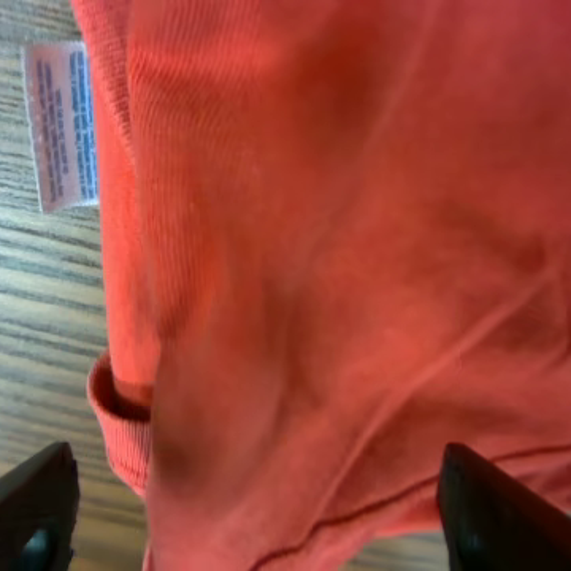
The width of the white tag is 13 millimeters.
The estimated length of the white tag is 32 millimeters.
